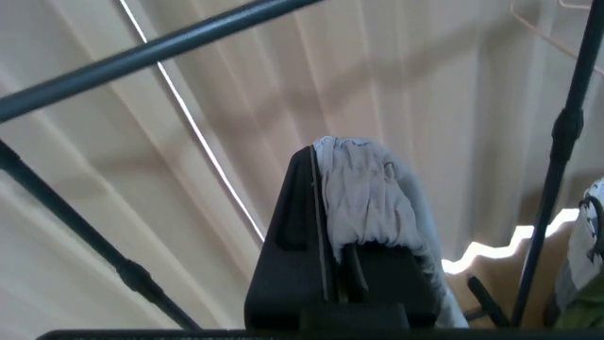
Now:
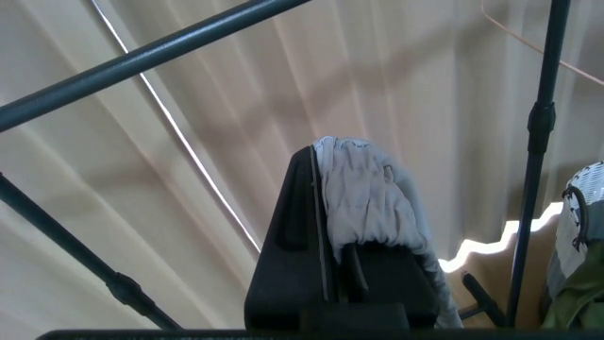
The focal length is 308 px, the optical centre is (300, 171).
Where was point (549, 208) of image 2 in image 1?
[560, 214]
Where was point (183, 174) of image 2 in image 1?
[194, 163]
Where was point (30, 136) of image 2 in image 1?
[42, 121]
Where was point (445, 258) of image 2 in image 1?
[451, 259]
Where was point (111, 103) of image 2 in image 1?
[125, 91]
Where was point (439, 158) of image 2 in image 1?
[453, 159]
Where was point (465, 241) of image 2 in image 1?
[472, 243]
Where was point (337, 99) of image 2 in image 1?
[353, 95]
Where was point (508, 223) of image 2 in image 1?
[518, 228]
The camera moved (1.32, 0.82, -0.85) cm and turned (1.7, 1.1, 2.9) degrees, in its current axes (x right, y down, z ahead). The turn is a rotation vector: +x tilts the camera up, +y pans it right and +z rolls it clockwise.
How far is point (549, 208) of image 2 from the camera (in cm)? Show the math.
Same point in image 1: (560, 214)
Lens distortion: small
With the camera's turn undone = (560, 214) rotated by (-1.7, -1.1, -2.9) degrees = (553, 210)
Disparity in x = 553 - 549 = 4 px, too small to triangulate
Depth: about 105.7 cm
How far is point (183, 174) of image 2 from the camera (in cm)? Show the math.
Same point in image 1: (194, 163)
Lens distortion: small
With the camera's turn undone = (194, 163) rotated by (-1.7, -1.1, -2.9) degrees = (187, 178)
Disparity in x = 187 - 183 = 4 px, too small to triangulate
Depth: about 67.9 cm
